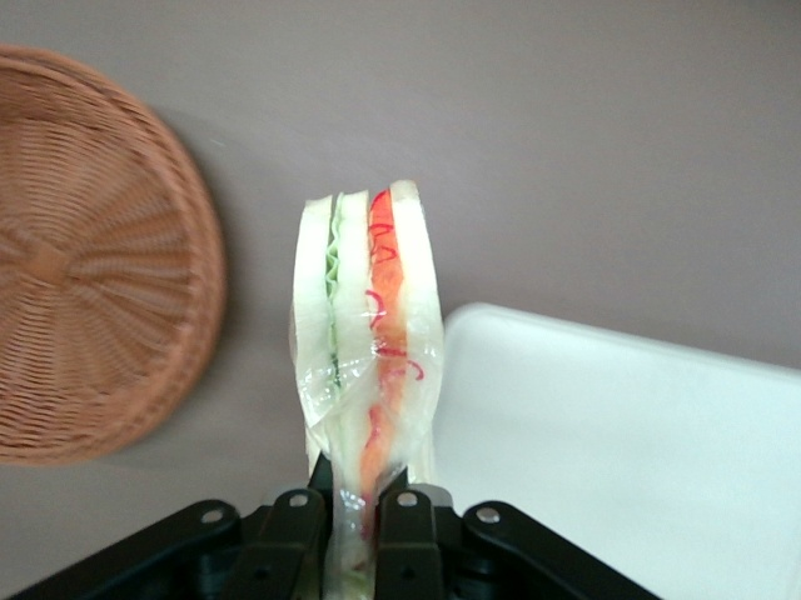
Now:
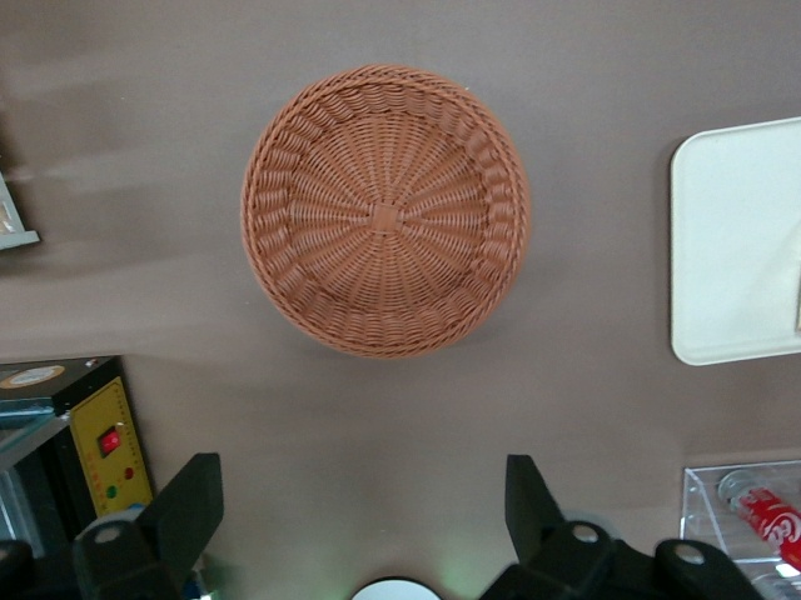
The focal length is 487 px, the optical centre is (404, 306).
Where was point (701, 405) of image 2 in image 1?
out of view
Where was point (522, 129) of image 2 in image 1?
[269, 218]
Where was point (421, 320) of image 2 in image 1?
[49, 416]
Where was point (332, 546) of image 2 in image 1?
out of view
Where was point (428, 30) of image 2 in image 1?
[184, 54]
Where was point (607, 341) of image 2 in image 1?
hidden
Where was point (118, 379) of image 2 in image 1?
out of view
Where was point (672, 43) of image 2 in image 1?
[477, 186]
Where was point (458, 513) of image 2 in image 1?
out of view
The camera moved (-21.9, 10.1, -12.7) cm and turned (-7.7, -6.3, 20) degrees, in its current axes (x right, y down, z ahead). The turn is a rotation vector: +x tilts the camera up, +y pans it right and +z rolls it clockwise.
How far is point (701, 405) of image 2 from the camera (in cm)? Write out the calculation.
Same point in image 1: out of view, so can't triangulate
Depth by eye ≈ 59.9 cm
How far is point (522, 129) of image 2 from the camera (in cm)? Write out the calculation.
Same point in image 1: (269, 218)
Lens distortion: small
Without the rotation = (269, 218) rotated by (7.7, 6.3, -20) degrees = (288, 196)
Shift in x = 288 - 522 = -234 px
Pixels from centre = 288 - 404 = -116 px
Depth = (focal length * move right - pixels from centre * move ahead) / shift = (487 * (-21.9) - (-116) * (-12.7)) / (-234) = (-10665.3 - 1473.2) / (-234) = -12138.5 / (-234) = 51.9 cm
